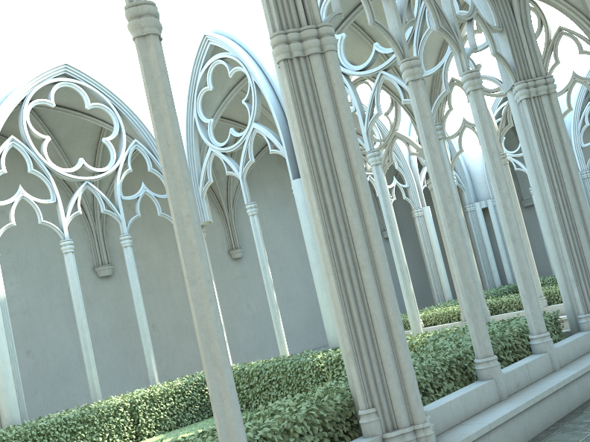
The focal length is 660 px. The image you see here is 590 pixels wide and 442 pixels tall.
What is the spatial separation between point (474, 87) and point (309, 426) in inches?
185

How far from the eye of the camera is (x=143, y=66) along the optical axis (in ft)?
15.4

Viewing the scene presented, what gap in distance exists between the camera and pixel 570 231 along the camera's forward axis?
8733 mm

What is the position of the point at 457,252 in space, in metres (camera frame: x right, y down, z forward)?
(1.69, 0.33, 6.81)

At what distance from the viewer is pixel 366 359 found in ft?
17.6

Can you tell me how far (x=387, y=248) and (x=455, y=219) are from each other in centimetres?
2000

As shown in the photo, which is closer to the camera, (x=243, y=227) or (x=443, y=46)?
(x=443, y=46)

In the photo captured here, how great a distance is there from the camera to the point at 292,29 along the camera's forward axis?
5.72 meters

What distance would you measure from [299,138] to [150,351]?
9.13 metres

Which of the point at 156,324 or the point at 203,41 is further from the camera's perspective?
the point at 156,324

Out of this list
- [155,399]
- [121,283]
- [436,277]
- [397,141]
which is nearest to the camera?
[155,399]

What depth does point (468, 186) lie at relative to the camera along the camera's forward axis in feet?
78.3

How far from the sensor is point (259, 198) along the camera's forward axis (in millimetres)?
22596

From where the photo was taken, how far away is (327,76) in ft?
18.8

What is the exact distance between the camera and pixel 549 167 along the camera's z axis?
29.0ft

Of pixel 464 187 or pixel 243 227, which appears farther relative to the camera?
pixel 464 187

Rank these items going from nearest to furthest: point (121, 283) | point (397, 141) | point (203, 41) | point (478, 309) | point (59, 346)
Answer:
point (478, 309), point (203, 41), point (59, 346), point (121, 283), point (397, 141)

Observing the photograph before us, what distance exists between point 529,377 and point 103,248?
13329mm

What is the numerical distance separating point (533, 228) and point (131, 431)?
2041cm

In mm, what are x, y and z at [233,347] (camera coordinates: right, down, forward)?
(-1878, 3892, 20247)

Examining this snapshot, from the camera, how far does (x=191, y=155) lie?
14.6 m

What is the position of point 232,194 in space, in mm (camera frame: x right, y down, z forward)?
(-2019, -849, 21388)

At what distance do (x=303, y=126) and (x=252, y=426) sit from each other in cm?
248
